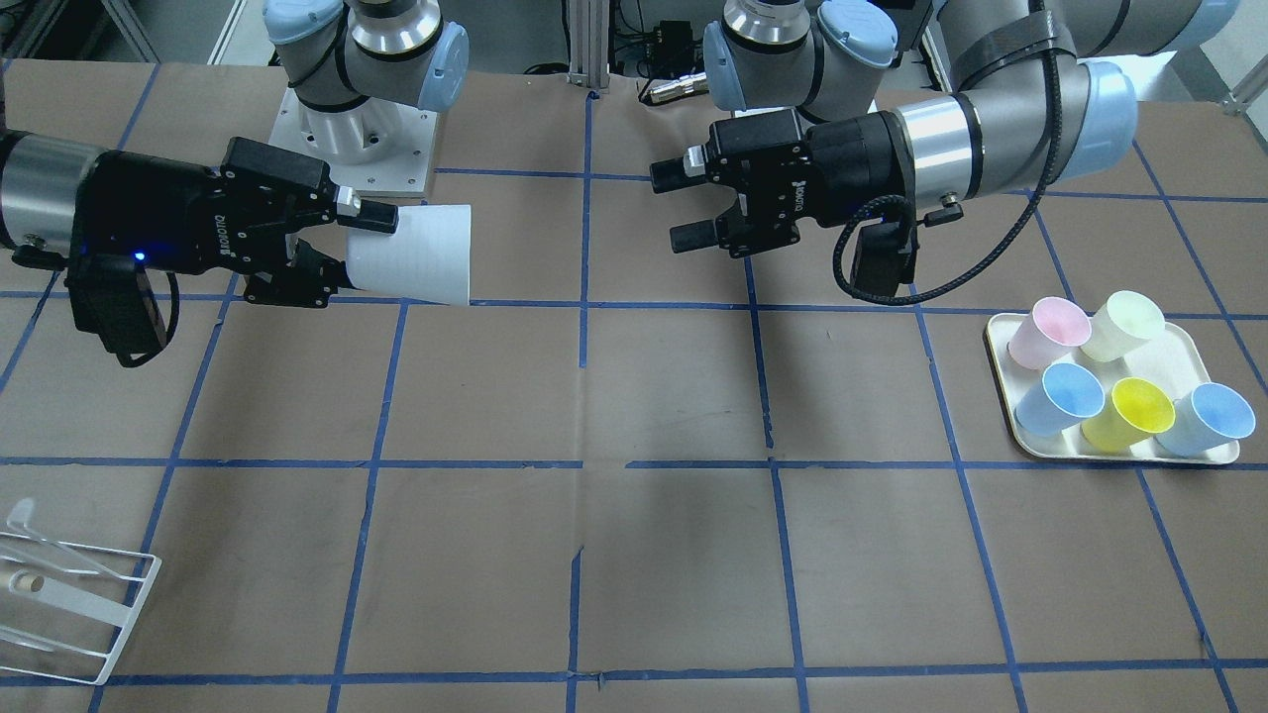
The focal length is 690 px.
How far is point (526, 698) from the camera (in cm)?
71.9
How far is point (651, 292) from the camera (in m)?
0.985
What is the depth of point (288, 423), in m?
0.862
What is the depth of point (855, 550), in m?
0.815
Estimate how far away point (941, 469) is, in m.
0.869
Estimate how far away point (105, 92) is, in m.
1.141
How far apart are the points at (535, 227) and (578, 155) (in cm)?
15.6
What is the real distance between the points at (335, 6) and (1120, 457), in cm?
115.7
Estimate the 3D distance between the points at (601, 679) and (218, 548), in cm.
45.7
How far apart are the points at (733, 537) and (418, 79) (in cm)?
70.5
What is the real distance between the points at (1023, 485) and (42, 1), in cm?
317.5
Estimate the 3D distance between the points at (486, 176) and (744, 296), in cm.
44.6
